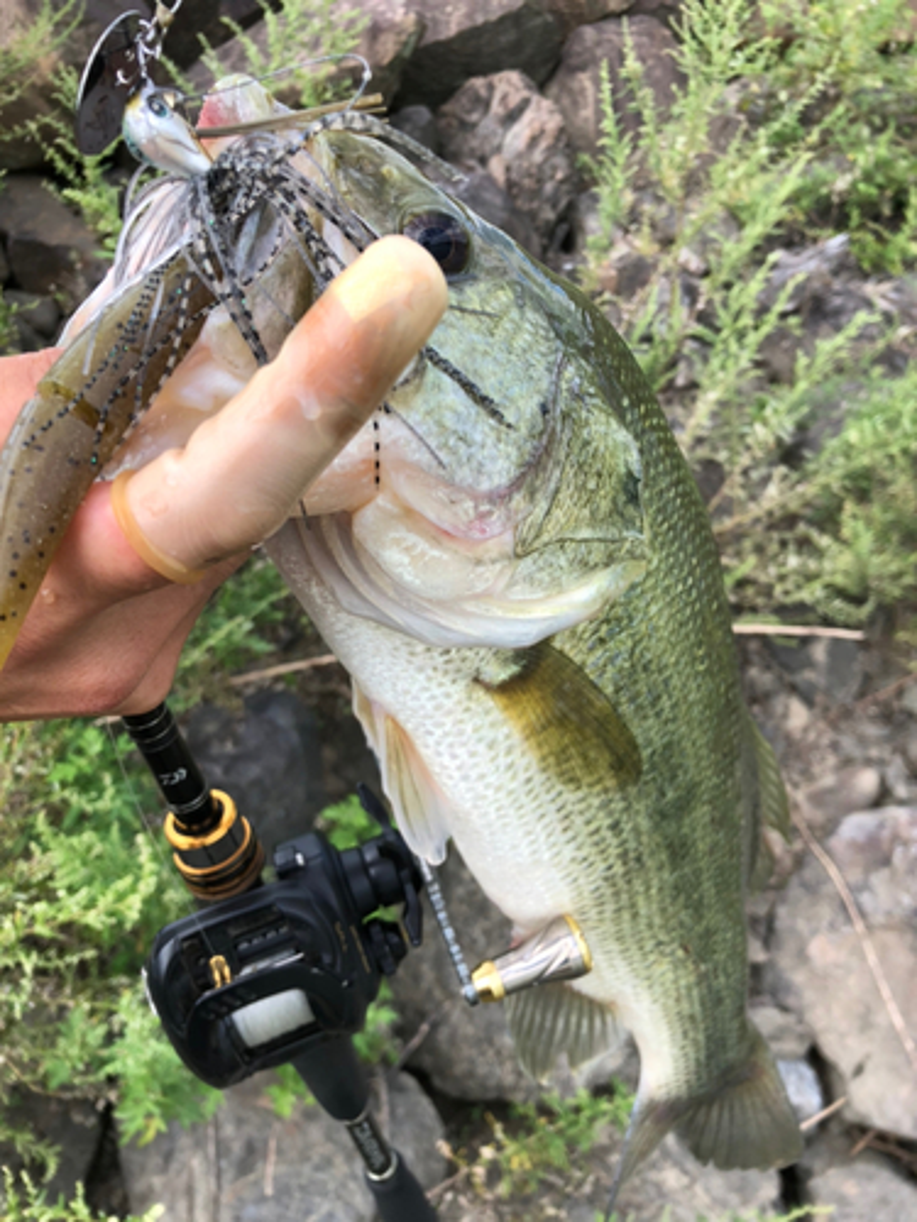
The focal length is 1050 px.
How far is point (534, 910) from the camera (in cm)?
40.1
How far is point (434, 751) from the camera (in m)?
0.344
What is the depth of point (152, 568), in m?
0.219
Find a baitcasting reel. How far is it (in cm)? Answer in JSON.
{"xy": [284, 956], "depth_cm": 32.6}
